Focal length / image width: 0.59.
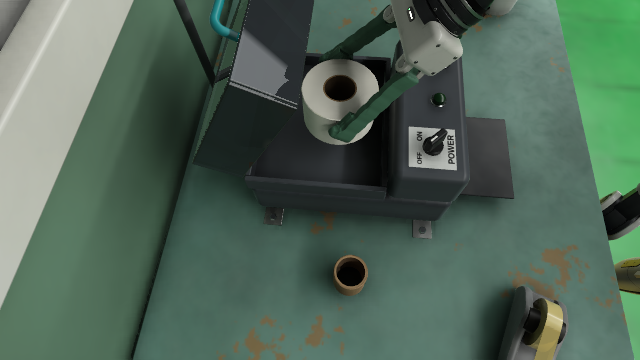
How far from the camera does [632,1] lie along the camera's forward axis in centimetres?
197.6

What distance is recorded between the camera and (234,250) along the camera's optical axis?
60.7cm

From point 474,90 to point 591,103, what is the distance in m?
1.368

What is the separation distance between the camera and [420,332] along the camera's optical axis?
0.549m

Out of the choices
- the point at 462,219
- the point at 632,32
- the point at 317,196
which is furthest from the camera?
the point at 632,32

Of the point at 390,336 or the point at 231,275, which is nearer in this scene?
the point at 390,336

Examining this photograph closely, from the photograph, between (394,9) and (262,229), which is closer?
(394,9)

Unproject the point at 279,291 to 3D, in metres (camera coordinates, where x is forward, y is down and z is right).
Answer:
(0.578, 0.169, -0.061)

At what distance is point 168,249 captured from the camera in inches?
24.04

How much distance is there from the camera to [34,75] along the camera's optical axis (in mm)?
297

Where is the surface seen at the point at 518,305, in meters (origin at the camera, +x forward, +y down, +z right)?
(0.535, 0.175, 0.278)

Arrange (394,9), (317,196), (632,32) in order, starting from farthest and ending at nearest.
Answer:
(632,32) → (317,196) → (394,9)

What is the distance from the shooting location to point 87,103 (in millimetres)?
359

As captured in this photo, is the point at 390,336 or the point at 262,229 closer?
the point at 390,336

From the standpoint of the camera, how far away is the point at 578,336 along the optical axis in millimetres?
541

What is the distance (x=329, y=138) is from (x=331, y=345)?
29.3cm

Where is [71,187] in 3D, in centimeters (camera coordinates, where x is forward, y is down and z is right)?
(40.9, 0.8, -26.5)

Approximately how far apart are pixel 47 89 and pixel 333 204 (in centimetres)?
38.3

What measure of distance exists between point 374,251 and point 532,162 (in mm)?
320

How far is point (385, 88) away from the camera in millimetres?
422

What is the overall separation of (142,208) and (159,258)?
0.108 m

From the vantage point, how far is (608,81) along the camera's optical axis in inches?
69.54

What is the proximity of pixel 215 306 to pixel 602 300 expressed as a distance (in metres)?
0.570
